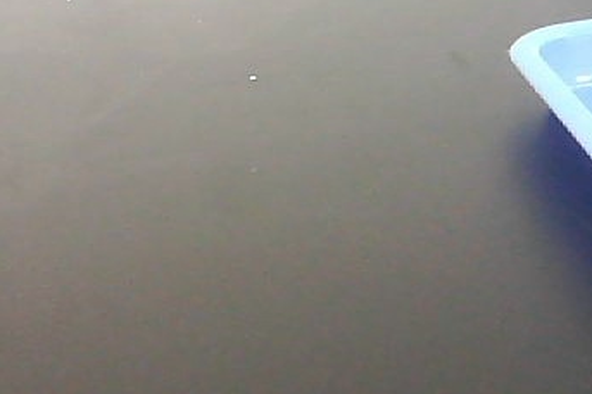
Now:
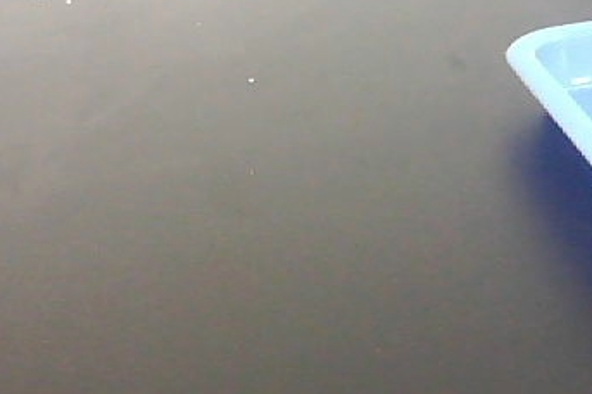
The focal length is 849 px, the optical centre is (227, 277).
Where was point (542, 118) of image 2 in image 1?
[546, 116]
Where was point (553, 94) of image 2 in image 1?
[556, 91]
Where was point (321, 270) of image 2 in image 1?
[323, 269]
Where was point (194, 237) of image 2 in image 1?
[195, 236]
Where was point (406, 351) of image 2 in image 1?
[409, 351]
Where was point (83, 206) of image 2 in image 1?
[84, 204]
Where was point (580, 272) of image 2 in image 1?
[584, 271]
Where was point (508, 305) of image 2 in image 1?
[511, 304]
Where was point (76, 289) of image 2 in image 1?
[77, 288]
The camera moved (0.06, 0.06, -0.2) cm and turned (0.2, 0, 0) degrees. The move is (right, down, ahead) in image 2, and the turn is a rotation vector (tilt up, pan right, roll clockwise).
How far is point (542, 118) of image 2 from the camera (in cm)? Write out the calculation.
In image 1: (546, 116)
Lens distortion: small
With the camera's turn undone = (546, 116) rotated by (-0.2, 0, 0) degrees = (546, 119)
Parallax in x = 546 - 542 = 4 px, too small to triangulate
Depth by eye ~ 43.8 cm
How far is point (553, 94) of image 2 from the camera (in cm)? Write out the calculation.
In image 1: (556, 91)
Lens distortion: small
With the camera's turn undone = (556, 91) rotated by (-0.2, 0, 0) degrees = (556, 94)
Parallax in x = 556 - 553 = 3 px, too small to triangulate
Depth by eye ~ 38.5 cm
